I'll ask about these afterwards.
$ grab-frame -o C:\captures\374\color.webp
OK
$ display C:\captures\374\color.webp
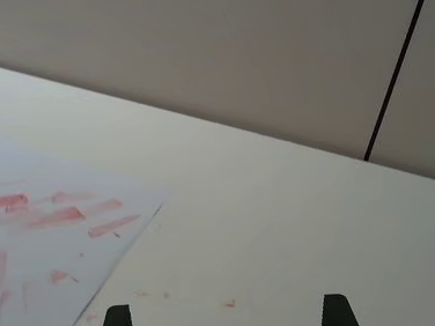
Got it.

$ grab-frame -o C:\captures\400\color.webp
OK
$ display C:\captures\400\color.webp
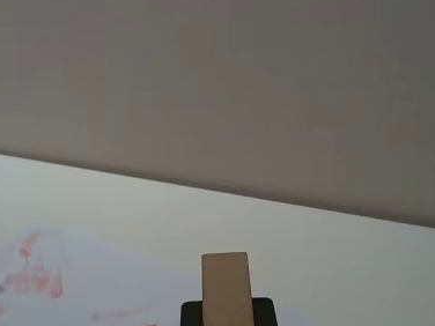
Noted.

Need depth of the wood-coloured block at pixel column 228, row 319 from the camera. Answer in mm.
~151 millimetres
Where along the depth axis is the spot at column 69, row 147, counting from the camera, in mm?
~552 millimetres
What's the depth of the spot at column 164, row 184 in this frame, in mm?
~508 millimetres
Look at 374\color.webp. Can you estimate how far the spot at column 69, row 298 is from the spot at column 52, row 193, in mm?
~109 millimetres
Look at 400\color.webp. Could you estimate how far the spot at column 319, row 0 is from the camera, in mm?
~382 millimetres
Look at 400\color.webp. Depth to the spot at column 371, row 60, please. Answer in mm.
~388 millimetres
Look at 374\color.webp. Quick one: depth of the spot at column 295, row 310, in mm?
~313 millimetres
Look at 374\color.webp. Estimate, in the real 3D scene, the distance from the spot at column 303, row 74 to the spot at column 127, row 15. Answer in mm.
~191 millimetres
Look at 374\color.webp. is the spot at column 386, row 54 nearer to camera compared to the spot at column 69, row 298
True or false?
False
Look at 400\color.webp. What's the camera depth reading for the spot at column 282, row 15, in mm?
~397 millimetres
